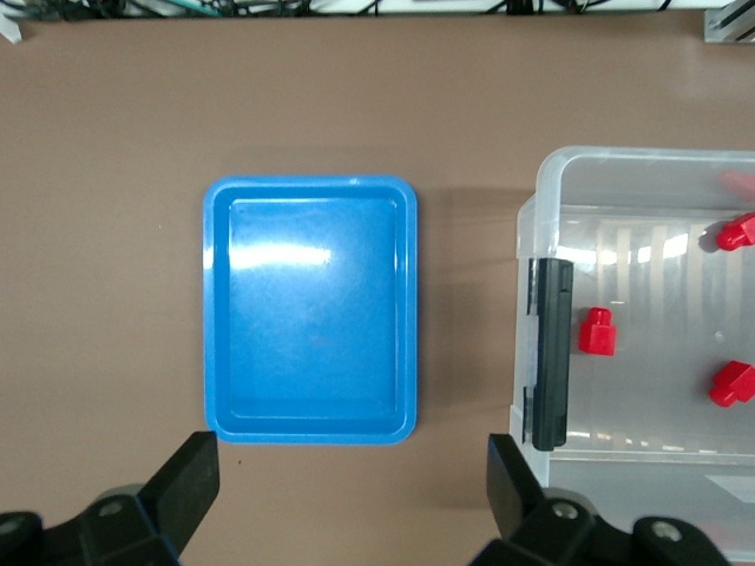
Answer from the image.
Input: Which would take more wrapping paper to cover completely, the blue tray at (310, 256) or the red block at (598, 333)?
Output: the blue tray
Input: If claim one is that the red block at (598, 333) is narrower than the blue tray at (310, 256) and claim two is that the red block at (598, 333) is wider than the blue tray at (310, 256), which is mistaken, claim one or claim two?
Output: claim two
